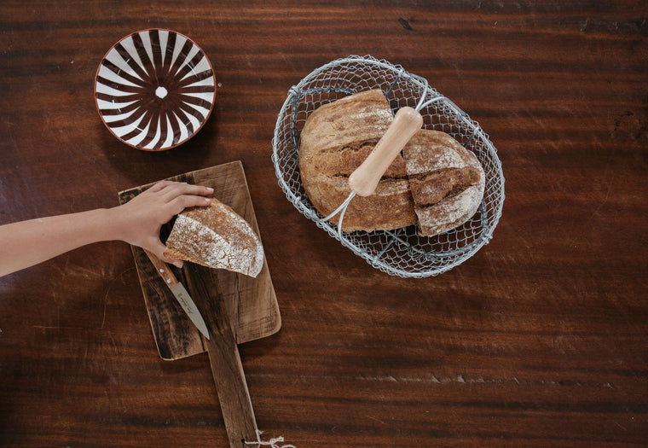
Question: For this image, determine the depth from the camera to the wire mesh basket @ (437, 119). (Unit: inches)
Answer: Approximately 37.6in

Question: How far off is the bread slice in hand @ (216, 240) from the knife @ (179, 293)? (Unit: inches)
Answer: Approximately 5.0in

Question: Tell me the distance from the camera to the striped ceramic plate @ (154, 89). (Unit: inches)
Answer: Approximately 37.5in

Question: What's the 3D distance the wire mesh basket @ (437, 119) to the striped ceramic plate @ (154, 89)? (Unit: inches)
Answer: Approximately 19.0in

